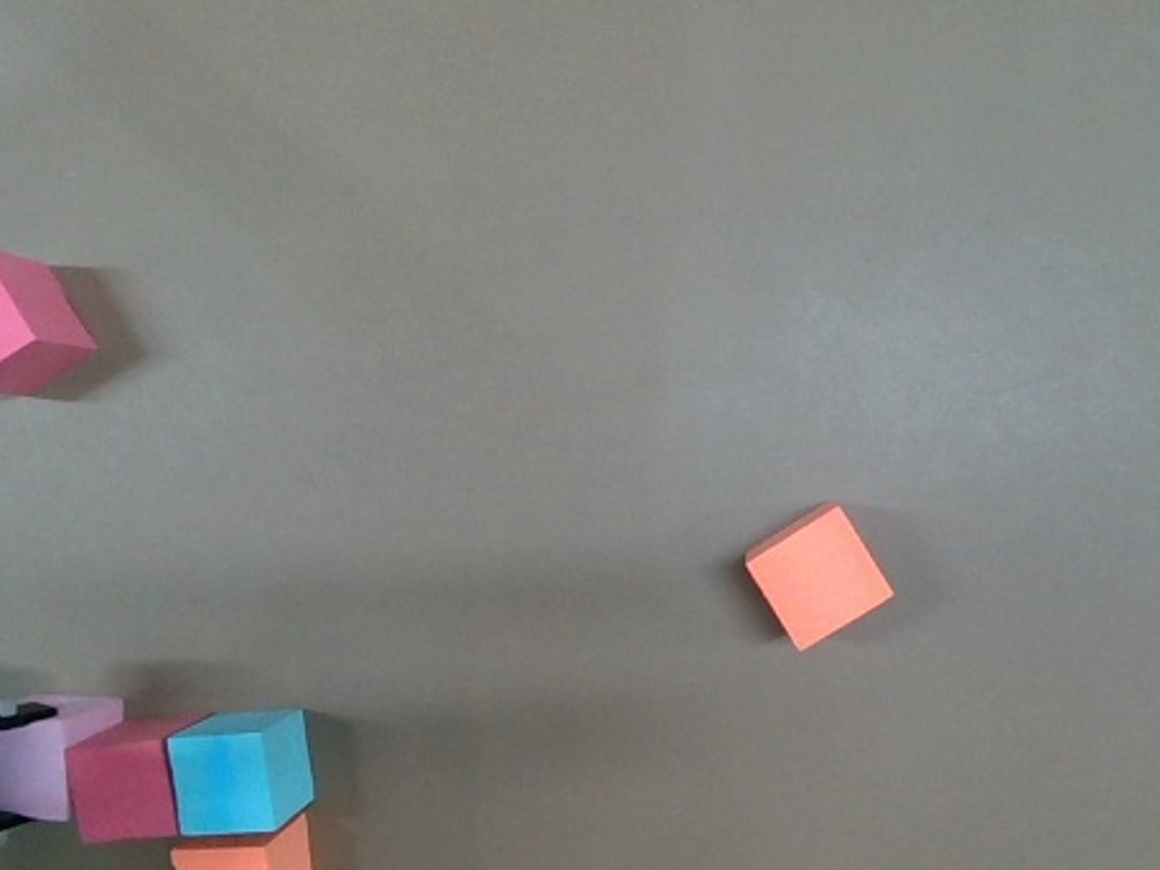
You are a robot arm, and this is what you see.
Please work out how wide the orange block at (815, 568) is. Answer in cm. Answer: 5.9cm
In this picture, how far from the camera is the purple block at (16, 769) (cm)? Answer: 56.9cm
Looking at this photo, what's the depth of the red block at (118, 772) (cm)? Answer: 57.7cm
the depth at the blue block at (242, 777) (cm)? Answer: 57.9cm
